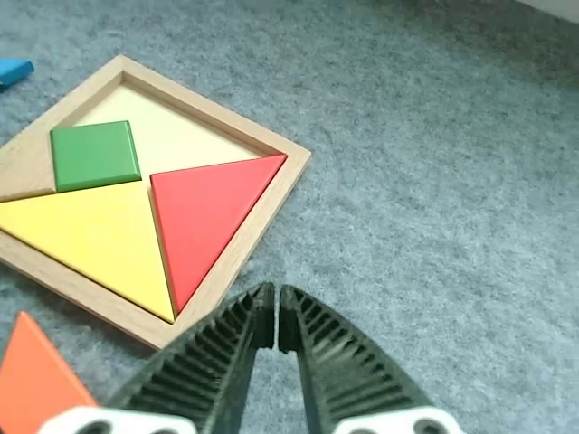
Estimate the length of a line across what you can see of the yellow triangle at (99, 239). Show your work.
Physical span ≈ 4.5 cm
Edge pixels: (81, 272), (130, 183)
Span in the image = √((130 - 81)² + (272 - 183)²) = 102 px
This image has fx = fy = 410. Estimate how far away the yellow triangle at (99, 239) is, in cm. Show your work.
Distance from the camera = focal length · physical span / span in the image = 410 · 4.5 / 102 = 18.1 cm
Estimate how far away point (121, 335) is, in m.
0.162
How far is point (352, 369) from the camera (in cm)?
8.9
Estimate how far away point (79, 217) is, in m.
0.173
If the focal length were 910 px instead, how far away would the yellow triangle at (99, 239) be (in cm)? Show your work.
Distance from the camera = focal length · physical span / span in the image = 910 · 4.5 / 102 = 40.1 cm
